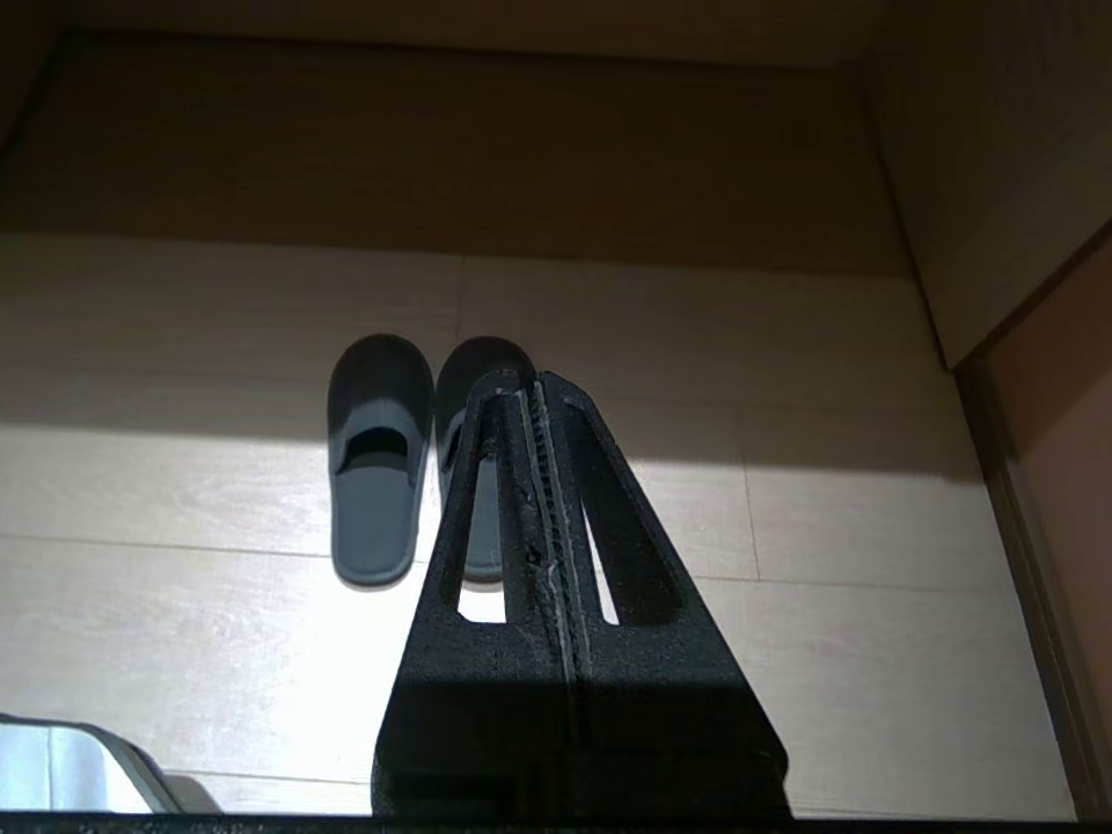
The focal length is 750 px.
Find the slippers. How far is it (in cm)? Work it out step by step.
Position in the image: (377, 463)
Edges: (373, 588), (384, 333)
Apparent span = sqrt((384 - 373)**2 + (588 - 333)**2) = 255 px
Real span ~ 27.3 cm
Depth = focal length * real span / apparent span = 750 * 27.3 / 255 = 80.3 cm
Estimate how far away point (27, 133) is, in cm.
99.7
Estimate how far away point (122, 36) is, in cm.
109.3
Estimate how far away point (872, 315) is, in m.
0.879
